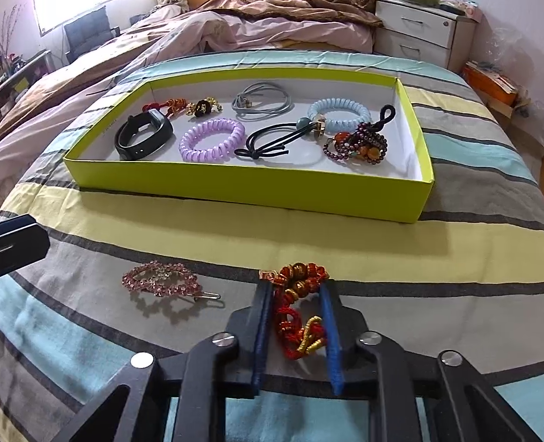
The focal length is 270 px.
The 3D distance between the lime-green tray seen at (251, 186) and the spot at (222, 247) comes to 0.038m.
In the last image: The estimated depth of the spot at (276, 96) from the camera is 0.245m.
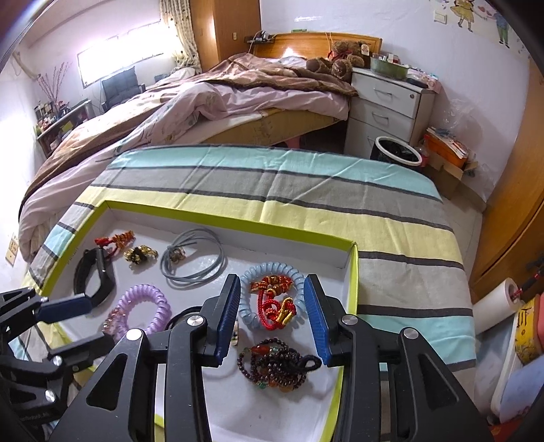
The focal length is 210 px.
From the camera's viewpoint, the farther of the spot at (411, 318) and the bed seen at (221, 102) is the bed seen at (221, 102).
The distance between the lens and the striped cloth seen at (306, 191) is 0.226m.
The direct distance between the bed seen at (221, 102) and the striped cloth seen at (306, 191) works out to 0.672m.
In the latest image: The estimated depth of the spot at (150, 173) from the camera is 0.279m.
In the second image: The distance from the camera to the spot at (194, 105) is 0.595m.
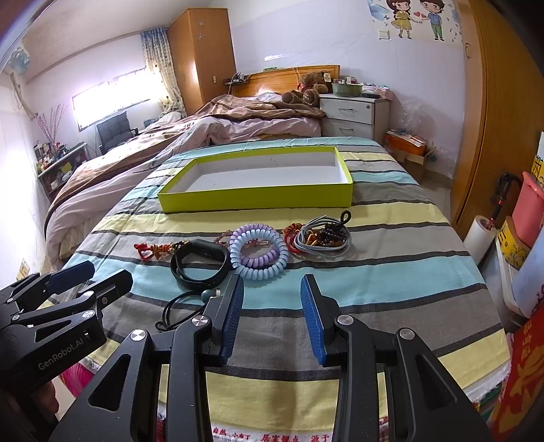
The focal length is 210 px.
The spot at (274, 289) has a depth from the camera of 0.174m.
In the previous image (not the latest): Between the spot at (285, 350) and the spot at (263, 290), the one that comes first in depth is the spot at (285, 350).
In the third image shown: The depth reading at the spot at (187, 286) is 0.178m.
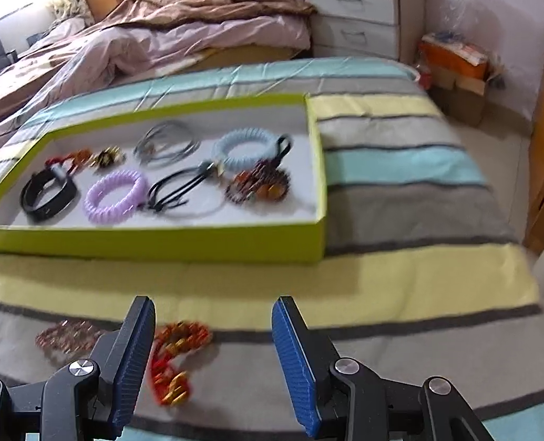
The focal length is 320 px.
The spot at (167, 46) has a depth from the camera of 0.852m.
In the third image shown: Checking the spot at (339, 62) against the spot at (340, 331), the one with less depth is the spot at (340, 331).
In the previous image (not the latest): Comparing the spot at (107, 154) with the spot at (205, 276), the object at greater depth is the spot at (107, 154).
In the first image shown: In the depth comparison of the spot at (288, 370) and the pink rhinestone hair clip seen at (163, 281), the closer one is the spot at (288, 370).
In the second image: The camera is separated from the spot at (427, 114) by 0.802m.
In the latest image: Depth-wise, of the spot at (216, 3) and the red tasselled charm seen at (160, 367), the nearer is the red tasselled charm seen at (160, 367).
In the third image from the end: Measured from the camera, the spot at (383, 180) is 0.232m away.
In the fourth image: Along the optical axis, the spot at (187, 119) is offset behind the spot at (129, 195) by 0.059m.
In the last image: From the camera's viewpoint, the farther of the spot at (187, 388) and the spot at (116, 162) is the spot at (116, 162).
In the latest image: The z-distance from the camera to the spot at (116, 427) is 0.058m.
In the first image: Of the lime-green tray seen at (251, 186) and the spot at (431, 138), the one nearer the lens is the lime-green tray seen at (251, 186).
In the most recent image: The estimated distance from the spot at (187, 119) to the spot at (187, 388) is 0.231m.
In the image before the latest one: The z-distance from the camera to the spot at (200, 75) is 1.871m.
